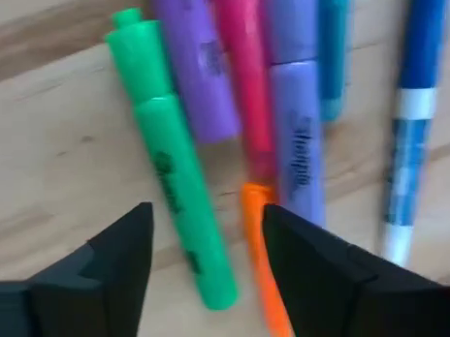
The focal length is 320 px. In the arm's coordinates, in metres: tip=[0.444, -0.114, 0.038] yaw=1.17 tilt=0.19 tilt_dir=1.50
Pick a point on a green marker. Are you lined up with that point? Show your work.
Green marker: pixel (134, 41)
Where the gripper would land: (205, 206)
Error right in the picture ≈ -0.024 m
Error up in the picture ≈ 0.060 m
Picture right, in the arm's axes = (cos(yaw), sin(yaw)) = (cos(1.17), sin(1.17)) = (0.390, 0.921)
Picture up, in the arm's axes = (-sin(yaw), cos(yaw)) = (-0.921, 0.390)
Move = error right * picture right + error up * picture up = -0.024 * (0.390, 0.921) + 0.060 * (-0.921, 0.390) = (-0.065, 0.001) m
Goal = tip + move = (0.444, -0.114) + (-0.065, 0.001) = (0.379, -0.113) m
Distance to move = sqrt((-0.065)^2 + 0.001^2) = 0.065 m
Lined up (within 0.02 m)? 0.065 >= 0.02, so no
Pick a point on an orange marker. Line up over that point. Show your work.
Orange marker: pixel (258, 195)
Where the gripper would land: (205, 206)
Error right in the picture ≈ 0.025 m
Error up in the picture ≈ 0.000 m
Picture right, in the arm's axes = (cos(yaw), sin(yaw)) = (cos(1.17), sin(1.17)) = (0.390, 0.921)
Picture up, in the arm's axes = (-sin(yaw), cos(yaw)) = (-0.921, 0.390)
Move = error right * picture right + error up * picture up = 0.025 * (0.390, 0.921) + 0.000 * (-0.921, 0.390) = (0.010, 0.023) m
Goal = tip + move = (0.444, -0.114) + (0.010, 0.023) = (0.454, -0.091) m
Distance to move = sqrt(0.010^2 + 0.023^2) = 0.025 m
Lined up before the move (within 0.02 m)? 0.025 >= 0.02, so no
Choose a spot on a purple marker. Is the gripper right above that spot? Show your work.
Purple marker: pixel (208, 130)
Where the gripper would land: (205, 206)
Error right in the picture ≈ 0.001 m
Error up in the picture ≈ 0.030 m
Picture right, in the arm's axes = (cos(yaw), sin(yaw)) = (cos(1.17), sin(1.17)) = (0.390, 0.921)
Picture up, in the arm's axes = (-sin(yaw), cos(yaw)) = (-0.921, 0.390)
Move = error right * picture right + error up * picture up = 0.001 * (0.390, 0.921) + 0.030 * (-0.921, 0.390) = (-0.027, 0.013) m
Goal = tip + move = (0.444, -0.114) + (-0.027, 0.013) = (0.417, -0.101) m
Distance to move = sqrt((-0.027)^2 + 0.013^2) = 0.030 m
Lined up (within 0.02 m)? 0.030 >= 0.02, so no
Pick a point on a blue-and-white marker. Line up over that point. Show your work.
Blue-and-white marker: pixel (427, 47)
Where the gripper would land: (205, 206)
Error right in the picture ≈ 0.085 m
Error up in the picture ≈ 0.059 m
Picture right, in the arm's axes = (cos(yaw), sin(yaw)) = (cos(1.17), sin(1.17)) = (0.390, 0.921)
Picture up, in the arm's axes = (-sin(yaw), cos(yaw)) = (-0.921, 0.390)
Move = error right * picture right + error up * picture up = 0.085 * (0.390, 0.921) + 0.059 * (-0.921, 0.390) = (-0.021, 0.101) m
Goal = tip + move = (0.444, -0.114) + (-0.021, 0.101) = (0.423, -0.013) m
Distance to move = sqrt((-0.021)^2 + 0.101^2) = 0.103 m
Lined up before the move (within 0.02 m)? 0.103 >= 0.02, so no
